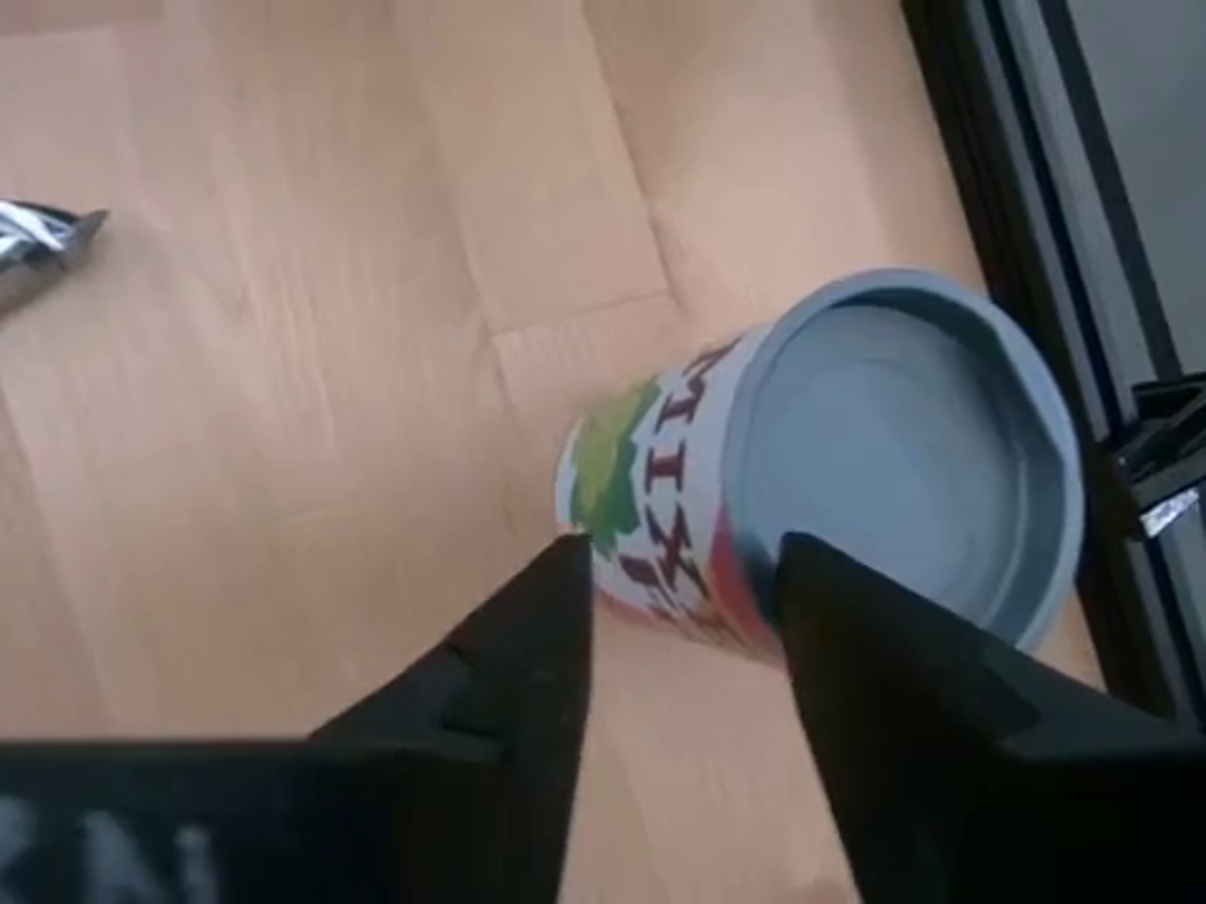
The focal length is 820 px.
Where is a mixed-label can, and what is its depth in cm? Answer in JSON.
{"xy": [840, 478], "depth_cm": 11.5}
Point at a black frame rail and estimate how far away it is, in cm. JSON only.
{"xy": [1041, 277], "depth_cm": 22.7}
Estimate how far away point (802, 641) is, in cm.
9.5
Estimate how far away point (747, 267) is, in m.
0.206
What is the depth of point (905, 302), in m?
0.120
